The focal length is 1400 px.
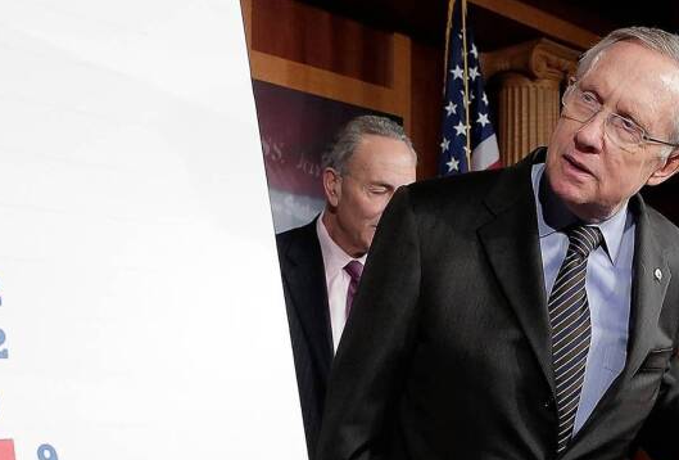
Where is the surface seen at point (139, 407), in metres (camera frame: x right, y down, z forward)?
(-0.17, 0.15, 1.22)

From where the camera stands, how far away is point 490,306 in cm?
192

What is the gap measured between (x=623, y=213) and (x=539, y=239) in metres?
0.15

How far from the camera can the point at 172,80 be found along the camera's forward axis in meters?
1.33

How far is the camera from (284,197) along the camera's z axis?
17.2ft

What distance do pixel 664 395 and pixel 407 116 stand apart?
395 cm

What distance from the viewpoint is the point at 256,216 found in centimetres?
138

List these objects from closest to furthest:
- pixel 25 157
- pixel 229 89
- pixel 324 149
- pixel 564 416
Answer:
pixel 25 157
pixel 229 89
pixel 564 416
pixel 324 149

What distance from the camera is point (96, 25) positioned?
1269 mm

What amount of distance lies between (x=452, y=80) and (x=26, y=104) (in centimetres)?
447

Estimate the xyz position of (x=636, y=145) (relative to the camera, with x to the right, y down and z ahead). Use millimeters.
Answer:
(416, -118, 1952)

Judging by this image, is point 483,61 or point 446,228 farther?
point 483,61

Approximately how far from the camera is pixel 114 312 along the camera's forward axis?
1215 mm

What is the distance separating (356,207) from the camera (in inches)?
134

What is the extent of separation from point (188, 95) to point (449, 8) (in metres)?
4.30

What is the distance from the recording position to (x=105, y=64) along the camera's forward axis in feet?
4.17

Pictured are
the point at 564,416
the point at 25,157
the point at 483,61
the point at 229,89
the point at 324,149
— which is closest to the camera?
the point at 25,157

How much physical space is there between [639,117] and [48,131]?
1022 millimetres

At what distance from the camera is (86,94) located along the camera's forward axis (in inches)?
48.9

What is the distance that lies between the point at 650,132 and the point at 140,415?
101cm

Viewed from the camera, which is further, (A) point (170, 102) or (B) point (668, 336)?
(B) point (668, 336)

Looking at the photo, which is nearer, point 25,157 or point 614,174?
point 25,157

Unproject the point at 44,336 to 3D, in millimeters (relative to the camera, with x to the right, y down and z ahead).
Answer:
(-242, 87, 1150)
